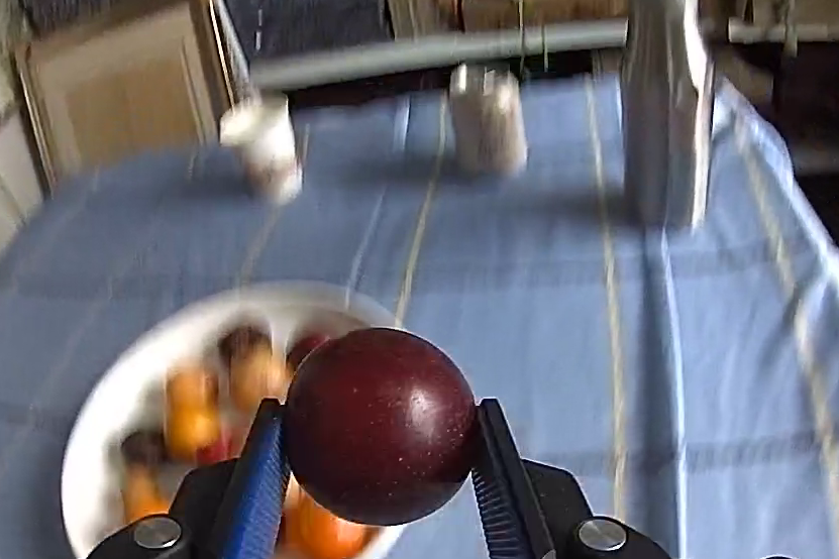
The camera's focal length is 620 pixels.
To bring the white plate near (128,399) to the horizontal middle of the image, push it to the right.
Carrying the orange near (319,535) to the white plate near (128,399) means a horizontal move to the left in the frame.
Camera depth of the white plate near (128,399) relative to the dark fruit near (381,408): farther.
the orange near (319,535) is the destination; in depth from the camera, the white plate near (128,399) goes closer
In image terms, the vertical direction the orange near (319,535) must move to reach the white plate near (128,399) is up.
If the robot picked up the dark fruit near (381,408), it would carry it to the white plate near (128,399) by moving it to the left in the frame.
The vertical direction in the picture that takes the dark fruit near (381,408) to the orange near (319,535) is down.
